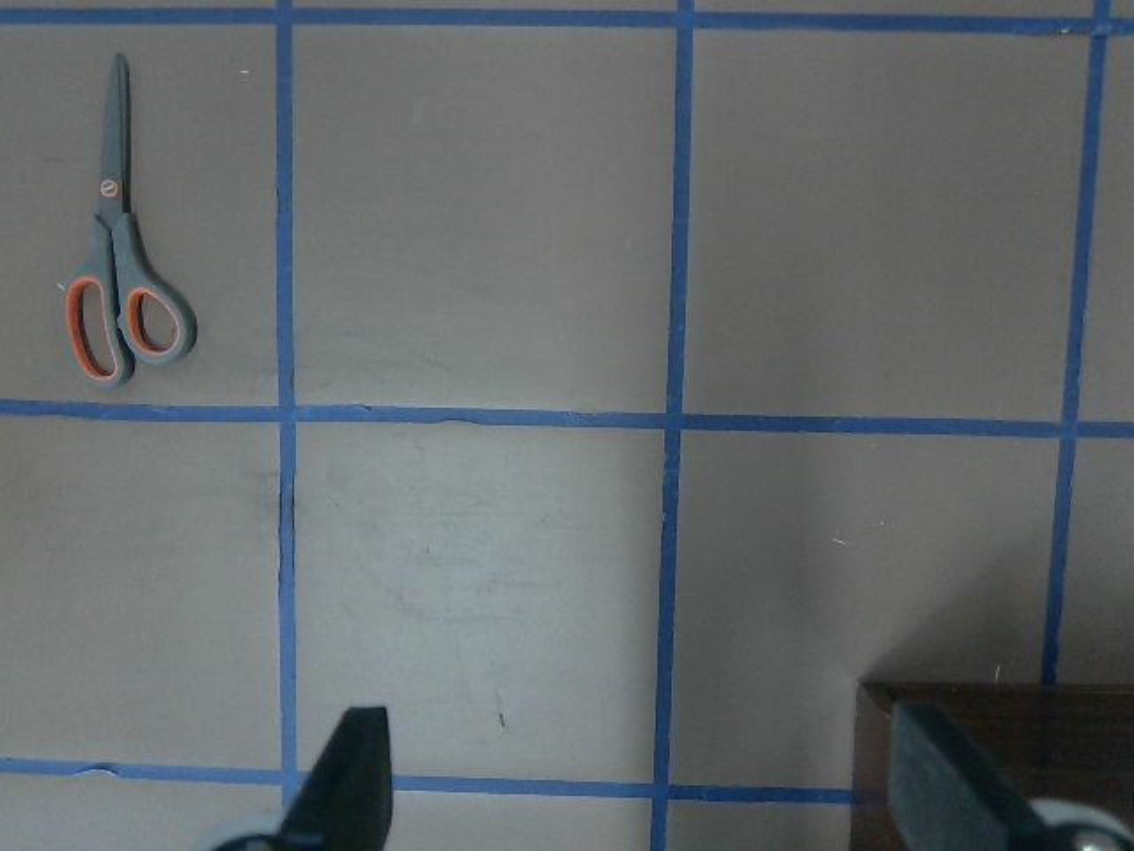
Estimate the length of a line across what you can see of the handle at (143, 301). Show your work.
Physical size ~ 7.6 cm
Edges: (113, 252), (178, 358)
Apparent size = sqrt((178 - 113)**2 + (358 - 252)**2) = 124 px
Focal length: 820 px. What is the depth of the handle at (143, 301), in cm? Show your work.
Distance = focal length * physical size / apparent size = 820 * 7.6 / 124 = 50.3 cm
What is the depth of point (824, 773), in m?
0.523
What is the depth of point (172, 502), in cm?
52.2
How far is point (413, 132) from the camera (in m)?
0.498
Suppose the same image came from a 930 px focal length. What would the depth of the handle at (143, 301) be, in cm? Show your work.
Distance = focal length * physical size / apparent size = 930 * 7.6 / 124 = 57.0 cm
